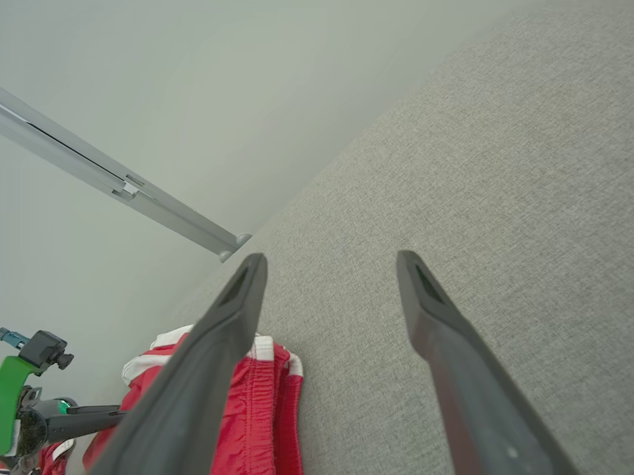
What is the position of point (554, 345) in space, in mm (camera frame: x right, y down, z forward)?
(114, 52, 153)

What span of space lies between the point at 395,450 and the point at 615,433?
100 mm

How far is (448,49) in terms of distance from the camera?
1.982ft

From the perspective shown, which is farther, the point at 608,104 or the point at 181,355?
the point at 608,104

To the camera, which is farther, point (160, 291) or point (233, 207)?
point (160, 291)

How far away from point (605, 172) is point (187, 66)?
597 mm

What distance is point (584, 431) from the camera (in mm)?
132

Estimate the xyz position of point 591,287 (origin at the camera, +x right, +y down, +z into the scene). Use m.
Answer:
(0.134, 0.024, 0.155)

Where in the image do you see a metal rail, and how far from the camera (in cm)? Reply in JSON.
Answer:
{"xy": [115, 185], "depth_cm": 66.1}

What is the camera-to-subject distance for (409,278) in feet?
0.31

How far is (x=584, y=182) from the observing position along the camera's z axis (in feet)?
0.59

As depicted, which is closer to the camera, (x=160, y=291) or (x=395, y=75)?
(x=395, y=75)

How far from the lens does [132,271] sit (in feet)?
2.61

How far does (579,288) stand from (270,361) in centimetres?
18.5

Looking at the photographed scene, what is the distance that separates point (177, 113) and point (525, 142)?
22.54 inches

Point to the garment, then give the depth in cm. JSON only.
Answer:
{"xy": [254, 410], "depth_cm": 20.8}

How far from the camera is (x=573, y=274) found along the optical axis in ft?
0.53

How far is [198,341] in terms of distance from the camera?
76 mm

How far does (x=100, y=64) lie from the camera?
531 mm
